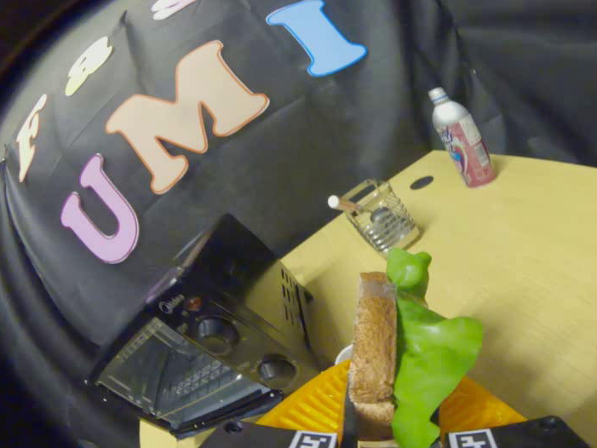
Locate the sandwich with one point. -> (404, 357)
